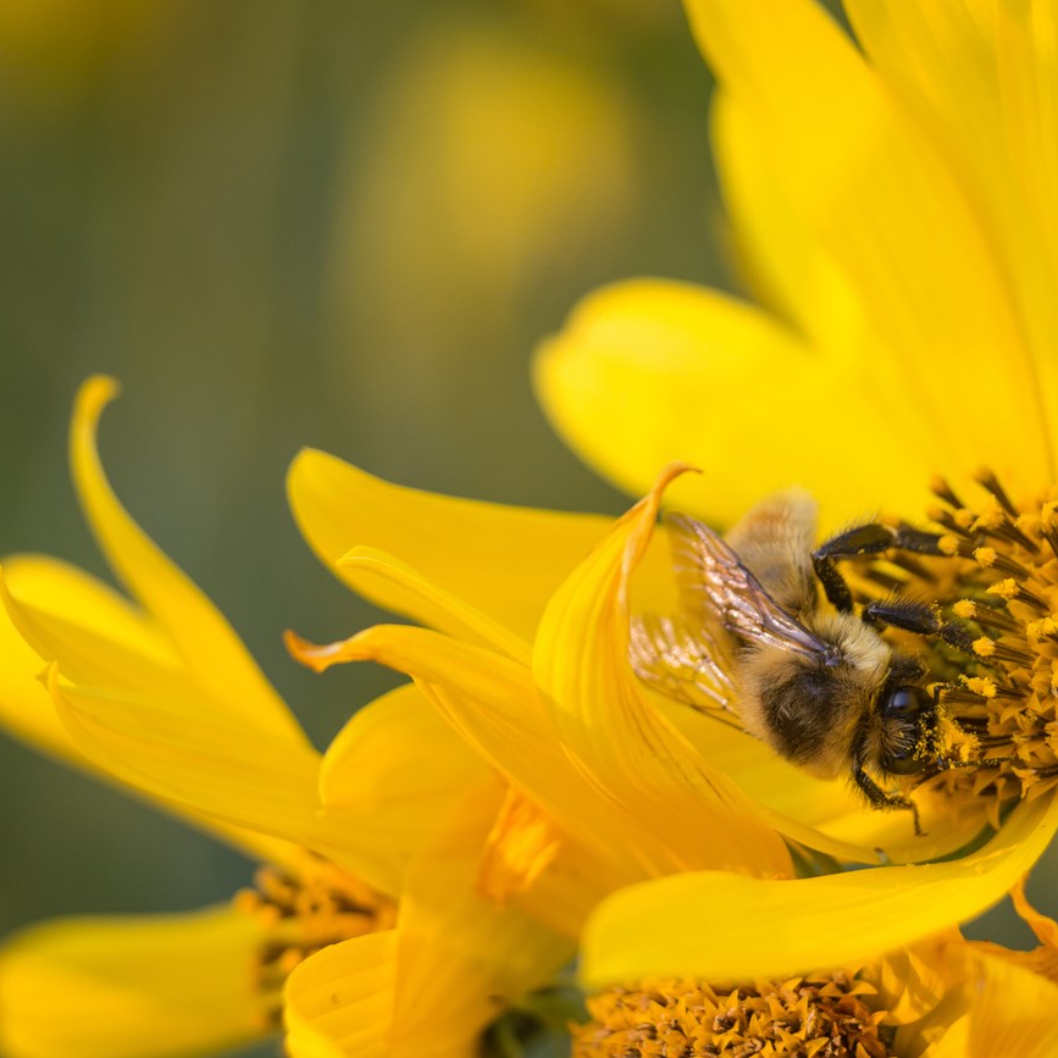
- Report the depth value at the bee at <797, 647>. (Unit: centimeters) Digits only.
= 7.6
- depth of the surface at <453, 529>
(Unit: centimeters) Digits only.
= 8.2
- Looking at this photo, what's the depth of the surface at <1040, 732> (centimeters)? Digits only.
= 7.7
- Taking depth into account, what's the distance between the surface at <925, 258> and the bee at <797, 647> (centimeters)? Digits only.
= 1.6
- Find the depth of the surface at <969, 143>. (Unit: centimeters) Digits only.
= 8.0
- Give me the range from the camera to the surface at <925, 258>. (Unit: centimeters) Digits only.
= 8.5
